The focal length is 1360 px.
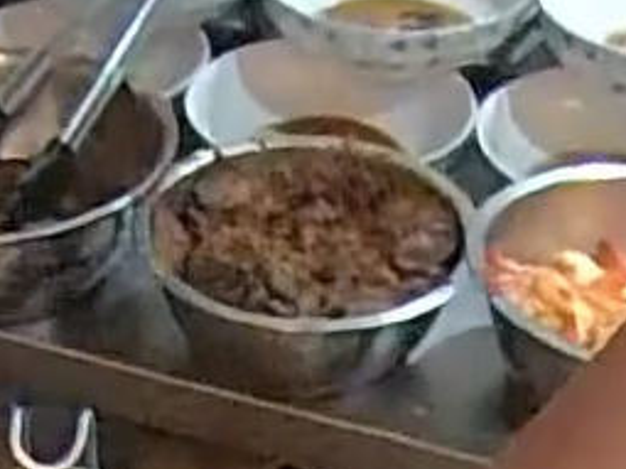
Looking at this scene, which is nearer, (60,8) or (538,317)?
(538,317)

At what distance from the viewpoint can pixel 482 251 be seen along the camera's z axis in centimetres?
71.9

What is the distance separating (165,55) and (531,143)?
0.799 ft

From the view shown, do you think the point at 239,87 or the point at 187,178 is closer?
the point at 187,178

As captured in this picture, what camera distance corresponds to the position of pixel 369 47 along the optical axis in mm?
818

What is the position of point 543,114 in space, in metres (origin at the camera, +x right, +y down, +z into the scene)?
(0.141, -0.074, 0.879)

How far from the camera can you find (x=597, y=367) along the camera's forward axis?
368 mm

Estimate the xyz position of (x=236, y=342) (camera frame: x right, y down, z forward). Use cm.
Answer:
(-3.8, 5.4, 68.2)

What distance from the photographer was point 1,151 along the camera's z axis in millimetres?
816

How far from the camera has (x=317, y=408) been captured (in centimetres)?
69.9

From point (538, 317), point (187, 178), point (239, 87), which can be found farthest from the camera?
point (239, 87)

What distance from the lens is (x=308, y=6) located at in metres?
0.899

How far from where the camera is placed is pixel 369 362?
2.189 ft

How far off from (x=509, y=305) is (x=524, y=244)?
91 millimetres

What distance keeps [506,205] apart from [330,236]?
9.1cm

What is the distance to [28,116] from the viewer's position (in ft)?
2.661

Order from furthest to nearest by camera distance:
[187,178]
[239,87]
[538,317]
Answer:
[239,87], [187,178], [538,317]

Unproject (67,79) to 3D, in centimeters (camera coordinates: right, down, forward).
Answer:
(-14.6, -9.3, 80.8)

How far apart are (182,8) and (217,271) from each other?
0.273m

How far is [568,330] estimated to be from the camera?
0.644 meters

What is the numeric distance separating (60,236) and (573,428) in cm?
35.7

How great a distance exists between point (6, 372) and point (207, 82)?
23.5 centimetres
